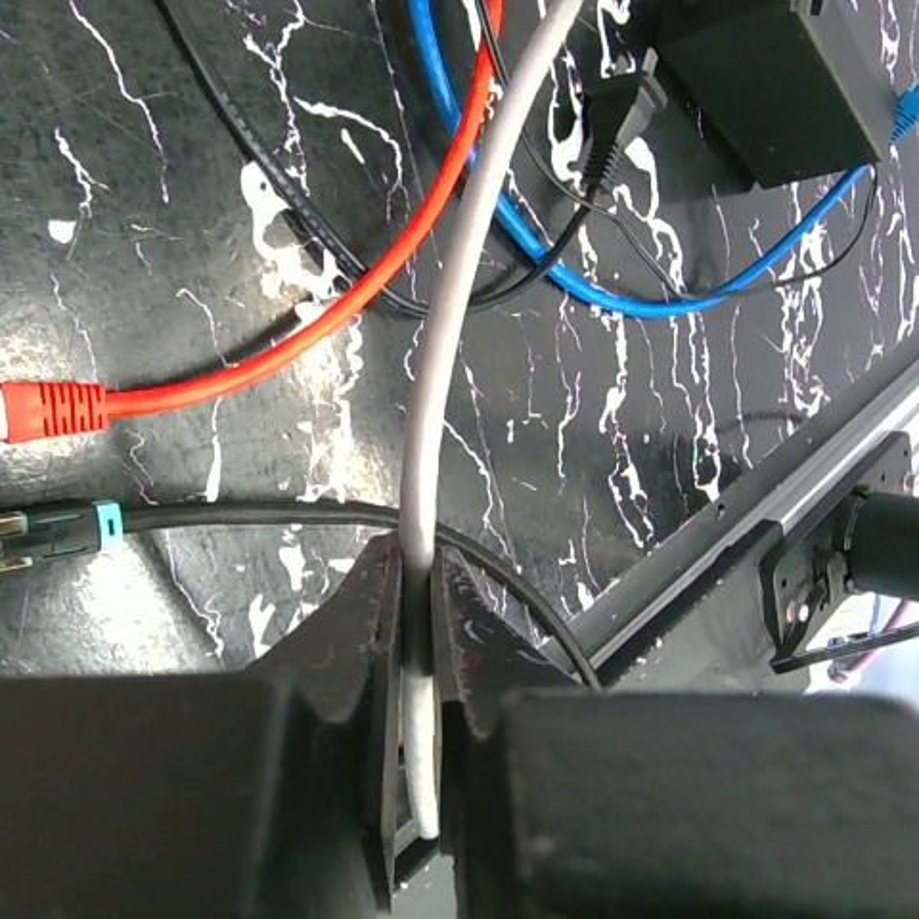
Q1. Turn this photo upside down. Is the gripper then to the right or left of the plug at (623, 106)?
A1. Right.

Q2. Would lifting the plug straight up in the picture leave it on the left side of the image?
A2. No.

